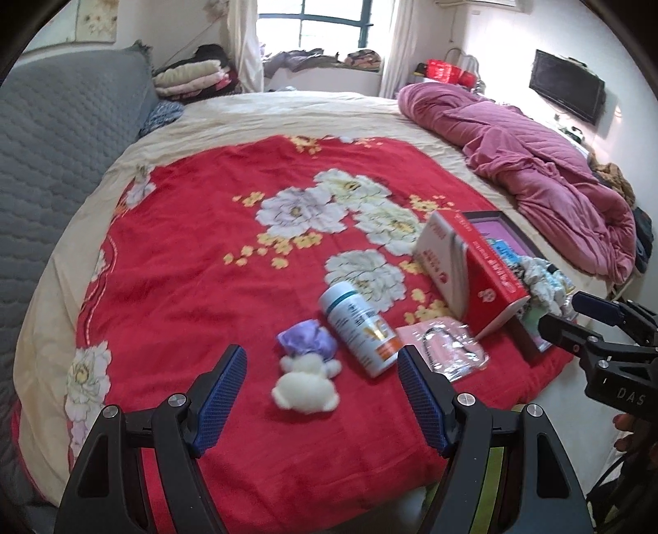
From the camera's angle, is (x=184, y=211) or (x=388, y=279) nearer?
(x=388, y=279)

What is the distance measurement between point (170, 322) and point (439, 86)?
1.330 meters

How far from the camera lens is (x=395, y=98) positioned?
240.6cm

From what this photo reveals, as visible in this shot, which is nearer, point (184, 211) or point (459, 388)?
point (459, 388)

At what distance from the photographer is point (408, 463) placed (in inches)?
7.76

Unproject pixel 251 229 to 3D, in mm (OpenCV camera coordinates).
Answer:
(-120, -85, 400)

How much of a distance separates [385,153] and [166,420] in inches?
29.20

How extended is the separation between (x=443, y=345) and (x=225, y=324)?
10.16 inches

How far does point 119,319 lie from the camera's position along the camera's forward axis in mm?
265

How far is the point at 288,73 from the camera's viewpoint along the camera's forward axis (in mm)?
2021

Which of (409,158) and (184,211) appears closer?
(184,211)

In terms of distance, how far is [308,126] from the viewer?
2.645 ft

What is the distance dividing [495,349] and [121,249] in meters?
0.622

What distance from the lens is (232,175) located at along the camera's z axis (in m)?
0.507

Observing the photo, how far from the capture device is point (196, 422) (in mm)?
65

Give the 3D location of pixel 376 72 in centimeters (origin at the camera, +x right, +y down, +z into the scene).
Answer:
(62.4, -252.0, 223.9)

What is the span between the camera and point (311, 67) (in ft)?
6.680

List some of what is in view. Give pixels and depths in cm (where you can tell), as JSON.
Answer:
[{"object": "grey padded headboard", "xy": [54, 143]}, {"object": "crumpled pink quilt", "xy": [534, 164]}, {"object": "red tissue box", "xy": [472, 271], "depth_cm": 28.1}, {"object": "red flowered blanket", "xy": [185, 287], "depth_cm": 30.6}, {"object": "clear bag", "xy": [446, 348]}, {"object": "small white plush toy", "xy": [306, 386], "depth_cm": 21.6}]
